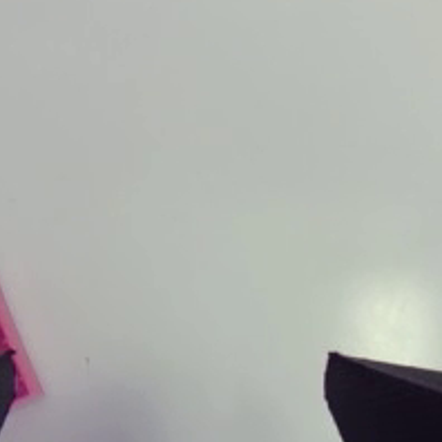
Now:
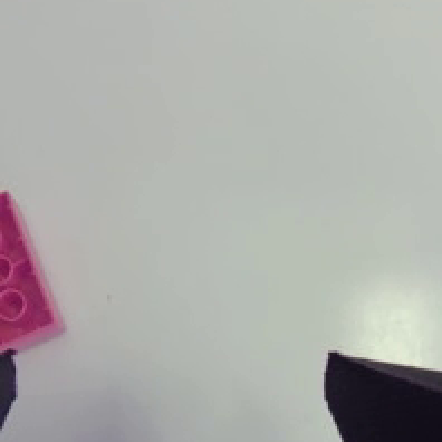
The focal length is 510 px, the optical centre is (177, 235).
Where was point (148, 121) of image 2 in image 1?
[124, 165]
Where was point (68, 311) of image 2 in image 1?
[45, 373]
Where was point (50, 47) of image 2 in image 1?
[19, 82]
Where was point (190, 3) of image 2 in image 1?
[169, 27]
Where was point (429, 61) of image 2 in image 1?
[427, 85]
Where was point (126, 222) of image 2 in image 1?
[103, 278]
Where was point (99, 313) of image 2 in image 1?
[78, 376]
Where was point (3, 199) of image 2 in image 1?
out of view
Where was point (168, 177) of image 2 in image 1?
[147, 227]
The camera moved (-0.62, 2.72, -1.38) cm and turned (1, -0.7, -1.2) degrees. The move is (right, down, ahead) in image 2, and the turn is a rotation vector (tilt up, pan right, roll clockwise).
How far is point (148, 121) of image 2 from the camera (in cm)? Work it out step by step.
Same point in image 1: (124, 165)
Lens distortion: small
Corrected for the turn = (124, 165) rotated by (-1, 0.7, 1.2) degrees = (132, 173)
Disparity in y = 173 − 121 = 52 px
Pixels from centre = 173 − 235 = -62 px
Depth = (focal length × move down − pixels from centre × move ahead) / disparity = (510 × 2.72 − (-62) × (-1.38)) / 52 = (1387.2 − 85.56) / 52 = 1301.64 / 52 = 25.0 cm
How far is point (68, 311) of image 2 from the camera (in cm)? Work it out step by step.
Same point in image 1: (45, 373)
Lens distortion: too large to triangulate
Estimated depth ≈ 21.5 cm
